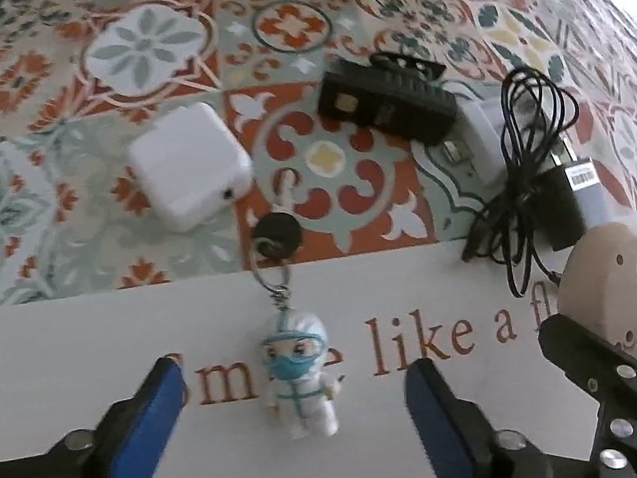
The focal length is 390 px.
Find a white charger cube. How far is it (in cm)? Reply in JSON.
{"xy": [192, 165], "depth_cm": 15.0}
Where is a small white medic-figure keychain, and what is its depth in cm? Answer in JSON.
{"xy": [302, 379], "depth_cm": 14.0}
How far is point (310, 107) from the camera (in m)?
0.192
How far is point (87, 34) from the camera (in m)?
0.198
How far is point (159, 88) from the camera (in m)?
0.190
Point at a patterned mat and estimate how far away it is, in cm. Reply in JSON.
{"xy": [47, 90], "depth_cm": 18.5}
